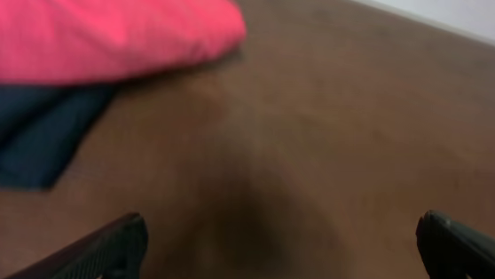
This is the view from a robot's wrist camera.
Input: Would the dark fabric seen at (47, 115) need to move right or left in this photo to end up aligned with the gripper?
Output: Right.
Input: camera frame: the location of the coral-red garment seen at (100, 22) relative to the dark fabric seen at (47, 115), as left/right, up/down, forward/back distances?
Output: 3.9 centimetres right; 6.6 centimetres up; 0.2 centimetres back.
